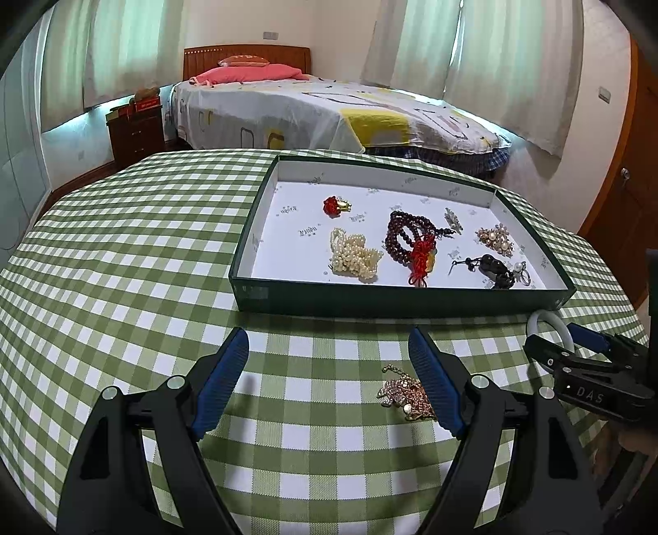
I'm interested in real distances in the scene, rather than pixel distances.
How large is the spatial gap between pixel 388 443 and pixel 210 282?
6.39 inches

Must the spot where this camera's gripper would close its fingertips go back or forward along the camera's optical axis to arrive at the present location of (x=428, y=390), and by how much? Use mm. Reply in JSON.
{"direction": "back", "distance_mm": 45}

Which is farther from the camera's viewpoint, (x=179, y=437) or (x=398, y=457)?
(x=398, y=457)

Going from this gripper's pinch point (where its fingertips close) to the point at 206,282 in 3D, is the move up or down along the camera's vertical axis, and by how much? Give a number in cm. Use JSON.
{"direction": "up", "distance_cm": 2.2}

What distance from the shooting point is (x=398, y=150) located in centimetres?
56.9

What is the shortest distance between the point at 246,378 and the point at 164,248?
0.484 ft

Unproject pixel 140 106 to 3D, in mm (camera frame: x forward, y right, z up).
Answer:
(1185, -1394, 1168)

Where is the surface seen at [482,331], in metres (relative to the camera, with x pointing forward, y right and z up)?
(0.171, 0.122, -0.053)

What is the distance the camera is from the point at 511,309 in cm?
17.9

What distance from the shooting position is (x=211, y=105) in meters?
0.87

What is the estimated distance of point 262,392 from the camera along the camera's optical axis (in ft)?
0.41

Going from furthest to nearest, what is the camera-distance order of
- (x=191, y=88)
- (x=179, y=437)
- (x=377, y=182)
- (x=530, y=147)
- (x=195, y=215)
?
(x=191, y=88) → (x=530, y=147) → (x=377, y=182) → (x=195, y=215) → (x=179, y=437)

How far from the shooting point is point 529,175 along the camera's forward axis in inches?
46.39

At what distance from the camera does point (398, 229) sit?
0.24 meters

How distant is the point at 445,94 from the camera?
1.35m

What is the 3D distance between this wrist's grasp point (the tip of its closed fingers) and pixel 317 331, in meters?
0.03

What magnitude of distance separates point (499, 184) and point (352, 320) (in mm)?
1754

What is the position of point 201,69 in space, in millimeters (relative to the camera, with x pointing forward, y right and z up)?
(1476, -1097, 1681)

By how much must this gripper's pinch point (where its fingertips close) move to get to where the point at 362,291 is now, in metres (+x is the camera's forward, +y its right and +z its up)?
(0.018, 0.020, 0.020)

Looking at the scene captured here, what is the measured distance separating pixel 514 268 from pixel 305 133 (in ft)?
1.61

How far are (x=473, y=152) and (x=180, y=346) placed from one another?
118.0 centimetres

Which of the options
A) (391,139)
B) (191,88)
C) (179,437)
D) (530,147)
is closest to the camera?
(179,437)

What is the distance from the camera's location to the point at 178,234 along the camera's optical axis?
21.3cm

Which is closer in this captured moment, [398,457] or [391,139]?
[398,457]

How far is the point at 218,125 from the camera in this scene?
0.85 m

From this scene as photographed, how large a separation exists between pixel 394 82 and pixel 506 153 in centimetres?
99.1

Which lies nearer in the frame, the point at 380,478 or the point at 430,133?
the point at 380,478
